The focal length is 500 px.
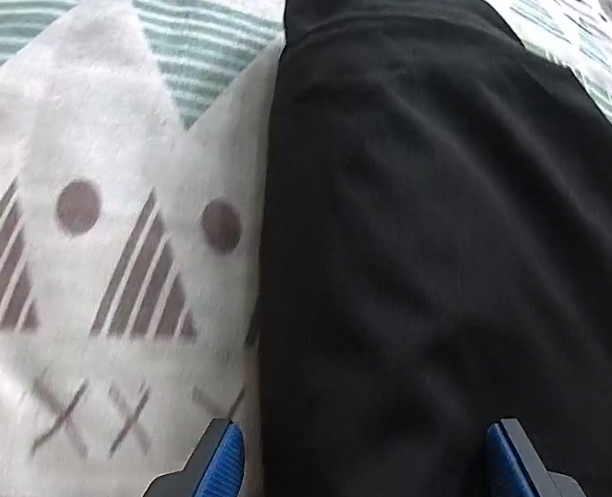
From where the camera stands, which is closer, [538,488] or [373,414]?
[538,488]

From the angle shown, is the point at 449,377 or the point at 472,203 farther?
the point at 472,203

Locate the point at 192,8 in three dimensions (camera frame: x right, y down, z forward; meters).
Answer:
(-0.048, -0.098, 0.186)

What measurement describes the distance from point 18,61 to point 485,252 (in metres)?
0.164

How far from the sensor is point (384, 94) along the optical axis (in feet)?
0.451

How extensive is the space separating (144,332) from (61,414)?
0.033m

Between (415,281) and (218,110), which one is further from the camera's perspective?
(218,110)

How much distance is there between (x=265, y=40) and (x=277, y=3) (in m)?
0.028

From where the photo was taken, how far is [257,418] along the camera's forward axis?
0.137m

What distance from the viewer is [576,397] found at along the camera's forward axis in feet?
0.426

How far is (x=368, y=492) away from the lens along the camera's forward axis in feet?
0.335

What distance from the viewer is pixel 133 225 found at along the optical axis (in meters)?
0.143

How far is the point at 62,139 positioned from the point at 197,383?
3.38 inches

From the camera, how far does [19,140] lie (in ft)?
0.448

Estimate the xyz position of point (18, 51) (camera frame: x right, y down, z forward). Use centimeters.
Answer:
(-10.2, -7.1, 14.7)

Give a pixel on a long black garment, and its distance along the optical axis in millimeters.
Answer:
(463,254), 129 millimeters

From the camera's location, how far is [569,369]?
0.132 meters

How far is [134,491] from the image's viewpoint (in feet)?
0.375
